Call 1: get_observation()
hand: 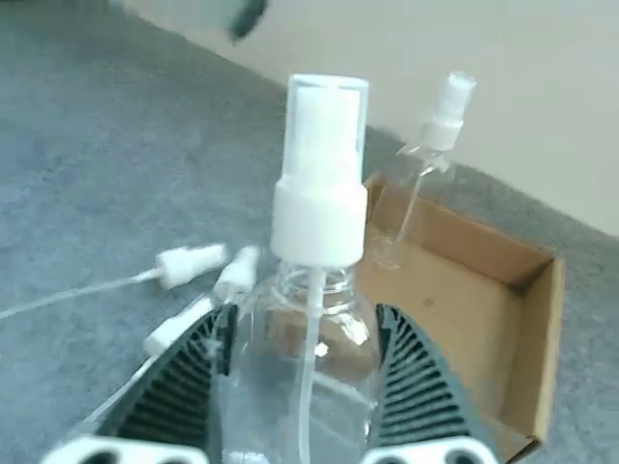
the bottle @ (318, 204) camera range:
89 millimeters
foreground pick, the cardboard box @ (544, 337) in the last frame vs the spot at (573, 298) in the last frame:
The cardboard box @ (544, 337) in the last frame
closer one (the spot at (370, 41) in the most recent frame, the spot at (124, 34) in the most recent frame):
The spot at (370, 41) in the most recent frame
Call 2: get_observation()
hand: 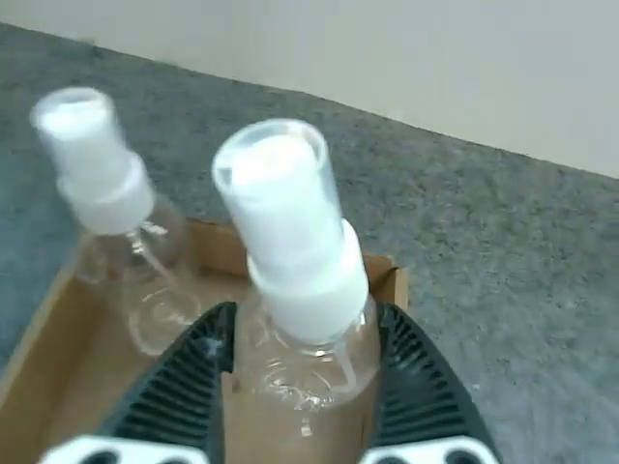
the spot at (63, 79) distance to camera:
321 millimeters
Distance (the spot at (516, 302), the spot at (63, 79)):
348 millimeters
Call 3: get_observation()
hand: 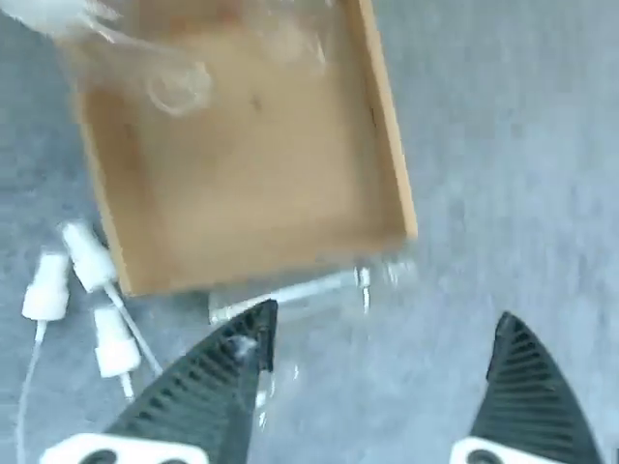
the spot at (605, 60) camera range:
229 millimeters
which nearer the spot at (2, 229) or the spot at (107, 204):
The spot at (107, 204)
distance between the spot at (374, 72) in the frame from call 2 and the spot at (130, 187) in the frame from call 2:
237 millimeters
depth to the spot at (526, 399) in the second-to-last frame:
230 millimeters
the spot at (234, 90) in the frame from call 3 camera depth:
256 millimeters
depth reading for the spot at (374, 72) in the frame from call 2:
321 millimeters
